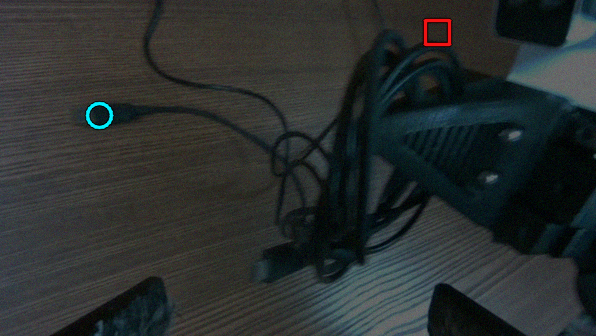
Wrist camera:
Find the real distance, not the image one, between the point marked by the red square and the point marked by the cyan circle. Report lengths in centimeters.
39.3
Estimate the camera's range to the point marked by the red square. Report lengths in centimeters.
44.0
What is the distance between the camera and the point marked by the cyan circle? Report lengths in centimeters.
24.6
